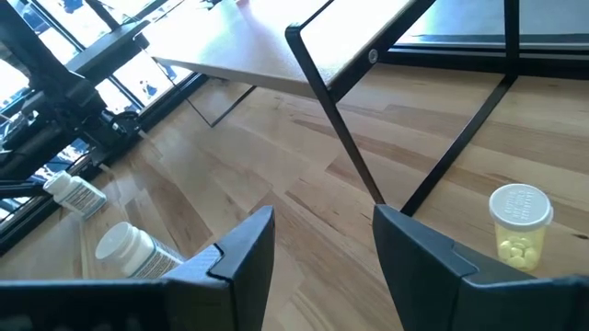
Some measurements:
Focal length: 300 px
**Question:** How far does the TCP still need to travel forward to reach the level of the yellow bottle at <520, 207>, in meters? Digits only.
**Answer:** 0.045

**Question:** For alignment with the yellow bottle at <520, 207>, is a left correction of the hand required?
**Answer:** No

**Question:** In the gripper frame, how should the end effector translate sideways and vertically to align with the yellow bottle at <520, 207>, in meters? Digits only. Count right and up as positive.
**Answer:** 0.107, -0.020

